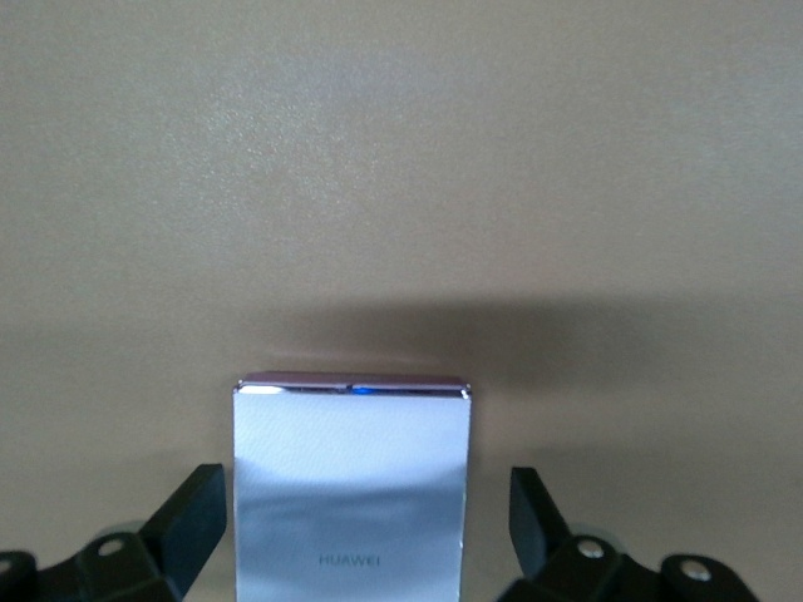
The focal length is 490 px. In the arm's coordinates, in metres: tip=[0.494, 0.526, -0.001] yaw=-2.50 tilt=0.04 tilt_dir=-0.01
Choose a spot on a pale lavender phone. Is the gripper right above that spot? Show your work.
Pale lavender phone: pixel (351, 491)
Spot straight below the gripper: (372, 479)
Error right in the image ≈ -0.006 m
Error up in the image ≈ 0.001 m
Image right, in the arm's axes = (cos(yaw), sin(yaw)) = (cos(-2.50), sin(-2.50)) = (-0.801, -0.598)
Image up, in the arm's axes = (-sin(yaw), cos(yaw)) = (0.598, -0.801)
Move = error right × image right + error up × image up = -0.006 × (-0.801, -0.598) + 0.001 × (0.598, -0.801) = (0.005, 0.003) m
New position = tip + move = (0.494, 0.526) + (0.005, 0.003) = (0.499, 0.529) m
Length of the move = √(0.005² + 0.003²) = 0.006 m
Lined up (within 0.02 m)? 0.006 < 0.02, so yes
